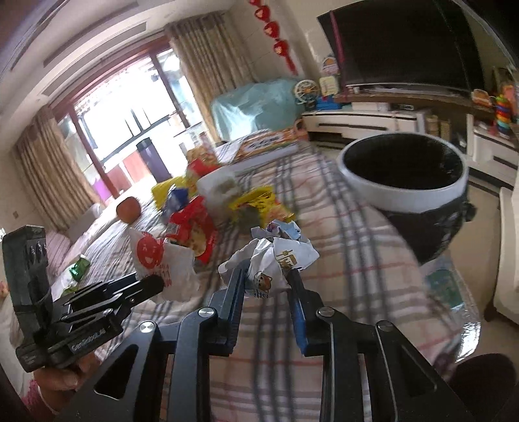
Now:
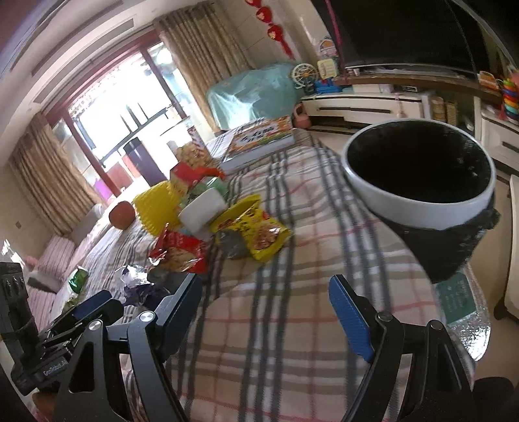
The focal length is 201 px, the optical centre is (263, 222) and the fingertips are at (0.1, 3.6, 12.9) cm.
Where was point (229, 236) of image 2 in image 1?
[248, 210]
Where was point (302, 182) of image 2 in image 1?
[305, 180]
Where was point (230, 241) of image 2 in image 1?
[247, 218]
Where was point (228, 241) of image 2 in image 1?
[245, 218]
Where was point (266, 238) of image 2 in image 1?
[276, 220]
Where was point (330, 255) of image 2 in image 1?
[329, 231]
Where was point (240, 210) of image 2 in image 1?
[255, 195]
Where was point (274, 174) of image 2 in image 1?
[280, 174]
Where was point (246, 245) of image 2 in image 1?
[260, 222]
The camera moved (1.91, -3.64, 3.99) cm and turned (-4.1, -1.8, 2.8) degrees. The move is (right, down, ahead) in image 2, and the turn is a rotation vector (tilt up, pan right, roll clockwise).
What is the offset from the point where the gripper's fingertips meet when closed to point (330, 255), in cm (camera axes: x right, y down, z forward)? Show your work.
Same point in image 1: (329, 231)
Lens distortion: small
With the camera's turn undone = (329, 231) rotated by (4.1, 1.8, -2.8) degrees = (336, 213)
Disparity in y = 213 - 255 = -42 px
Pixels from centre = 213 - 222 = -9 px
Depth = (focal length * move down - pixels from centre * move ahead) / disparity = (201 * (-3.64) - (-9) * 3.99) / (-42) = (-731.64 - (-35.91)) / (-42) = -695.73 / (-42) = 16.6 cm
Right of the camera ≈ 5.8 cm
Down from the camera ≈ 2.9 cm
From the fingertips = (right, down, depth) - fingertips = (5.8, 2.9, 16.6) - (0.1, 3.6, 12.9) = (5.7, -0.7, 3.7) cm
Would closing now pinch that exact spot? no
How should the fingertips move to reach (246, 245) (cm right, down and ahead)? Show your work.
Same point in image 1: (260, 222)
Lens distortion: small
With the camera's turn undone = (260, 222) rotated by (4.1, 1.8, -2.8) degrees = (266, 208)
Disparity in y = 208 - 245 = -37 px
Pixels from centre = 208 - 222 = -14 px
Depth = (focal length * move down - pixels from centre * move ahead) / disparity = (201 * (-3.64) - (-14) * 3.99) / (-37) = (-731.64 - (-55.86)) / (-37) = -675.78 / (-37) = 18.3 cm
Right of the camera = (x - centre x) * depth / focal length = (246 - 263) * 18.3 / 201 = -1.5 cm
Down from the camera = (y - centre y) * depth / focal length = (245 - 222) * 18.3 / 201 = 2.1 cm
From the fingertips = (right, down, depth) - fingertips = (-1.5, 2.1, 18.3) - (0.1, 3.6, 12.9) = (-1.6, -1.5, 5.4) cm
Would closing now pinch that exact spot? no
